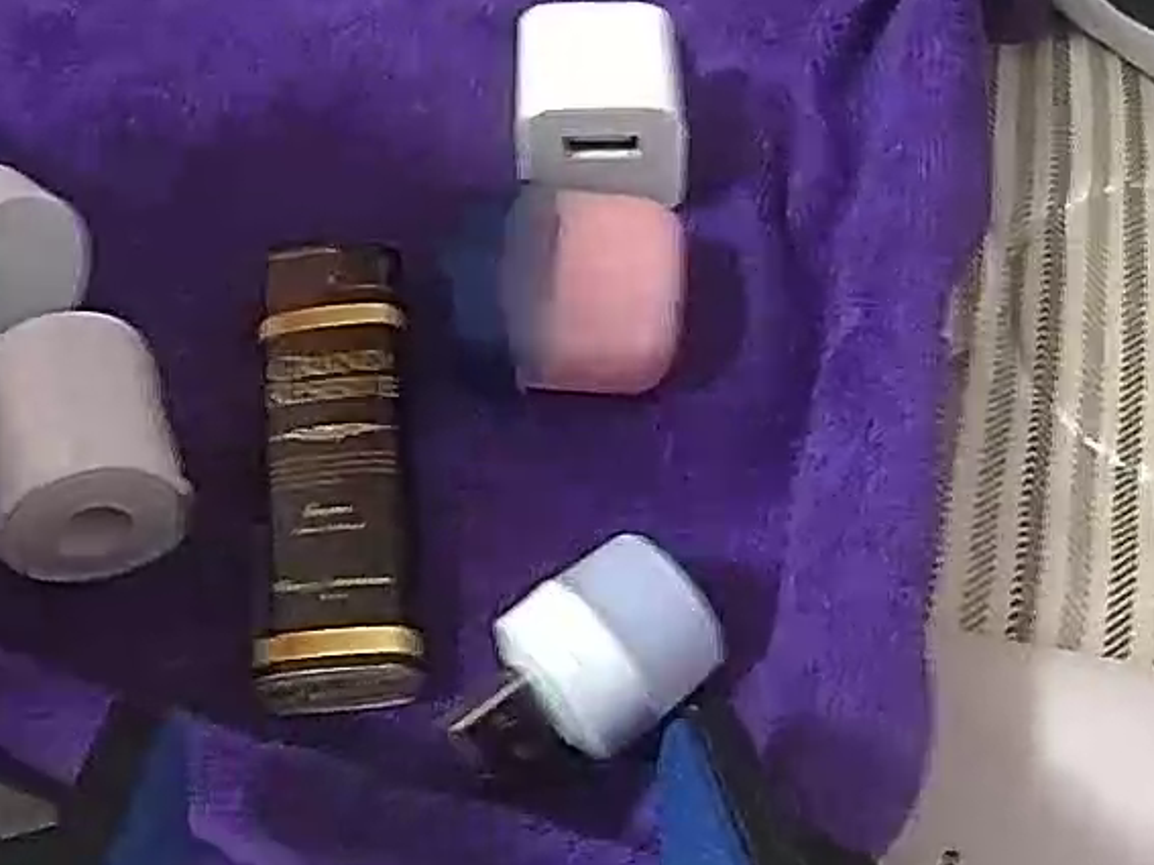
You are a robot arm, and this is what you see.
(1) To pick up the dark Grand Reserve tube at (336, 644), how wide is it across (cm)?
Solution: 2.0
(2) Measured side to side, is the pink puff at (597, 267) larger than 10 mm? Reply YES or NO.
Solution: YES
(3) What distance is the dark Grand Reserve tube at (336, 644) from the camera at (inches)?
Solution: 6.6
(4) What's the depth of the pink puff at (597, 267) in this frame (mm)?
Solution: 187
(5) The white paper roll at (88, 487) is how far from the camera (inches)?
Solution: 6.7
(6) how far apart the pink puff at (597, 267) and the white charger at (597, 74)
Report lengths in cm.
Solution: 3.7
